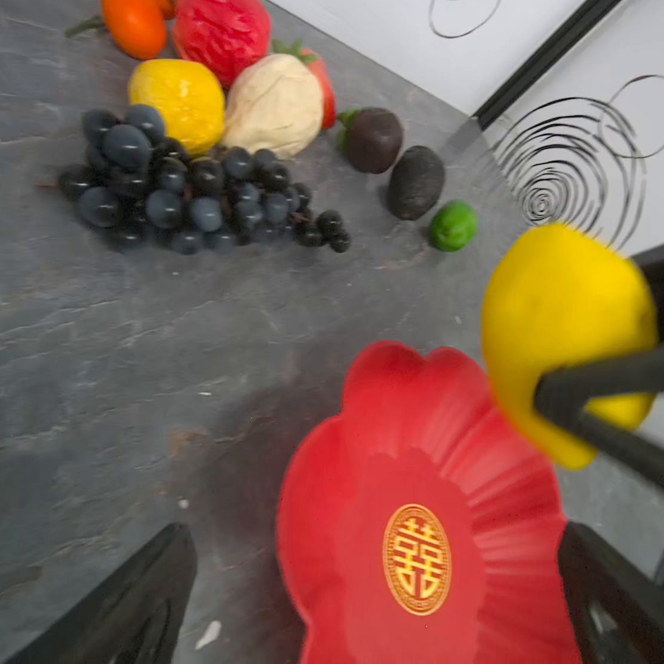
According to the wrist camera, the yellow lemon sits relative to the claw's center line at 0.021 m up.
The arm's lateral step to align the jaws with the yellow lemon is 0.065 m right.
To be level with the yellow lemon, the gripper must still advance 0.058 m.
